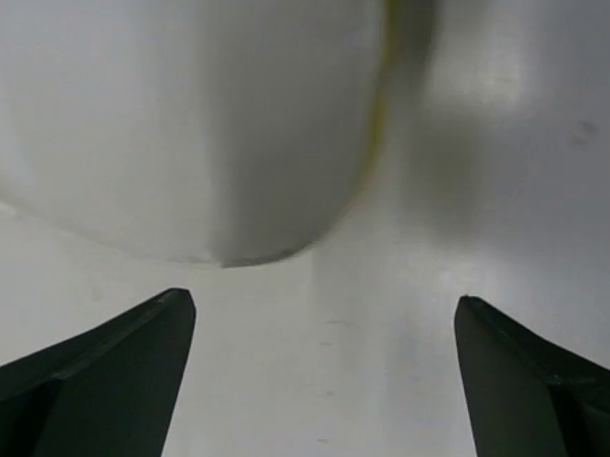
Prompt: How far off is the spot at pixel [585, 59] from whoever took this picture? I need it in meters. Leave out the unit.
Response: 0.165

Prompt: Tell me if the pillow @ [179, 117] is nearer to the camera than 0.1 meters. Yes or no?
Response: no

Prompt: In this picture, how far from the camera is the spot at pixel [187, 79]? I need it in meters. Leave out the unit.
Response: 0.125

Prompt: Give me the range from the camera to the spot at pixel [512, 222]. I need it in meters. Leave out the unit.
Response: 0.187

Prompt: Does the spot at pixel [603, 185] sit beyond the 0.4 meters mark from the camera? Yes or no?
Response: no

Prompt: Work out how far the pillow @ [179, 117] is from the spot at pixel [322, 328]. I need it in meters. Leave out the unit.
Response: 0.127

